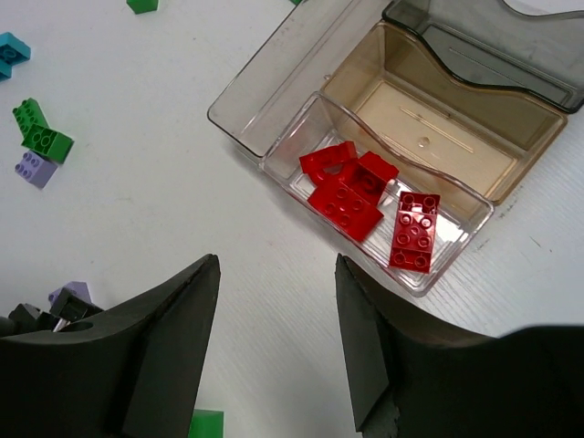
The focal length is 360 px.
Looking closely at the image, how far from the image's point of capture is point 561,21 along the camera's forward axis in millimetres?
268

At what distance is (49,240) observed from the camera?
40.9cm

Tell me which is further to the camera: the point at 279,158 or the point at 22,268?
the point at 22,268

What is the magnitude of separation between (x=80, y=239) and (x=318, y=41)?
33.9cm

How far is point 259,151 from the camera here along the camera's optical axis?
36.4cm

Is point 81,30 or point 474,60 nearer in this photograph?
point 474,60

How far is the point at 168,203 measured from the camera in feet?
1.24

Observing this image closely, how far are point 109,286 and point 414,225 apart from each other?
311mm

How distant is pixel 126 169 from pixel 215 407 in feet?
0.89

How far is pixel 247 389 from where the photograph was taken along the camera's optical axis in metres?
0.31

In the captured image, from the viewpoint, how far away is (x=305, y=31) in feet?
1.15

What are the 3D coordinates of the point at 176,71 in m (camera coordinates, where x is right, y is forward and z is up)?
(-0.136, 0.417, 0.179)

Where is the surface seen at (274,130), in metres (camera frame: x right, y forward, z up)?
(-0.019, 0.366, 0.096)

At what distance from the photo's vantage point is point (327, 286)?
31.7cm

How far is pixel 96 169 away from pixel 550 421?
46.6cm

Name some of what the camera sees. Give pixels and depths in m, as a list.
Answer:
- containers [274, 164]: 0.305 m

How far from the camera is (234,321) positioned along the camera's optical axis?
1.086 feet

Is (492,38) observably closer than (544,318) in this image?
No
